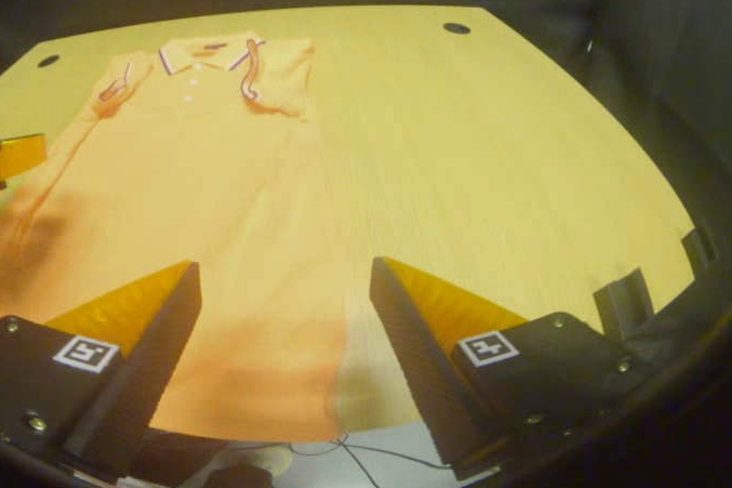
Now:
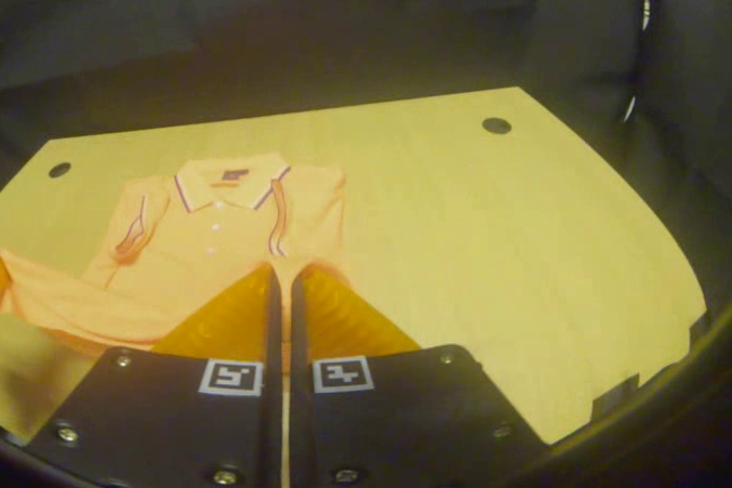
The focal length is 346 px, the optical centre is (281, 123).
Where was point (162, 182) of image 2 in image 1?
[147, 55]
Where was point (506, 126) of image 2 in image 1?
[466, 29]
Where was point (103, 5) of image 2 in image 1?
out of view
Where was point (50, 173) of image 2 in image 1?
[39, 64]
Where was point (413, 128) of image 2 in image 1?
[378, 24]
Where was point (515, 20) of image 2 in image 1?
out of view
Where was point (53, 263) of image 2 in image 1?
[36, 126]
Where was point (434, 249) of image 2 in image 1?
[392, 99]
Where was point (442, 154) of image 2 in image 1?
[403, 41]
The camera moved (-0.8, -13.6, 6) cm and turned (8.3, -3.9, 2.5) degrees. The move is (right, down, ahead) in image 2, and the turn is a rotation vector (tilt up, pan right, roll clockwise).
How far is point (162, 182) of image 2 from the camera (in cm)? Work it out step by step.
In image 1: (147, 55)
Lens distortion: too large to triangulate
Depth by eye ≈ 49.2 cm
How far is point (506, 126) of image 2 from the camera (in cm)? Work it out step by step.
In image 1: (466, 29)
Lens distortion: too large to triangulate
Depth by eye ≈ 49.9 cm
